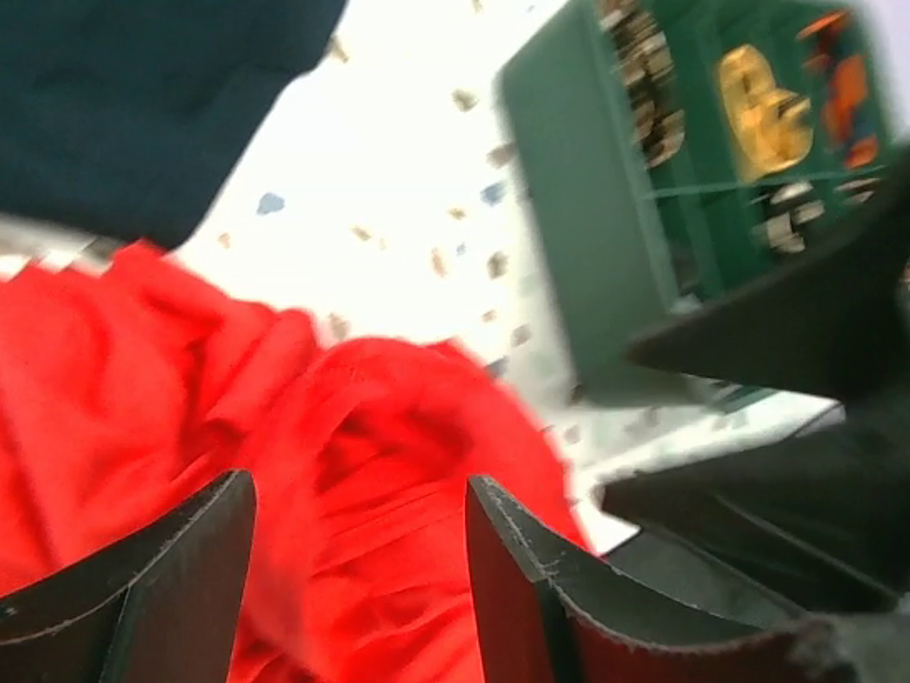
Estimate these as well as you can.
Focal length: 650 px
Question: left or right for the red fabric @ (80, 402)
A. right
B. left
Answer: B. left

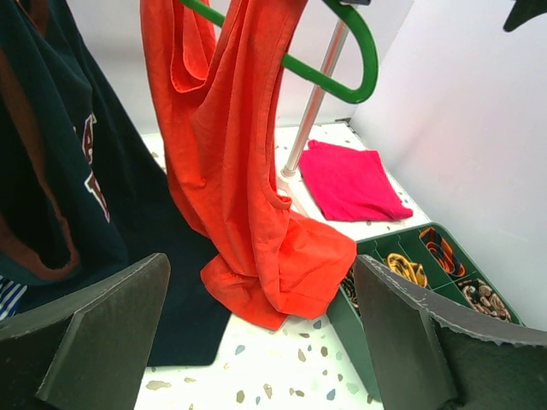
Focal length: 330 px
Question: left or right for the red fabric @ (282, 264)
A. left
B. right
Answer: B. right

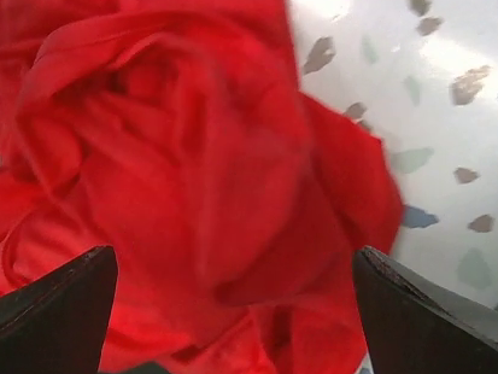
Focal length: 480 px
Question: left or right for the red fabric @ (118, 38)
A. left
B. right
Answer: A. left

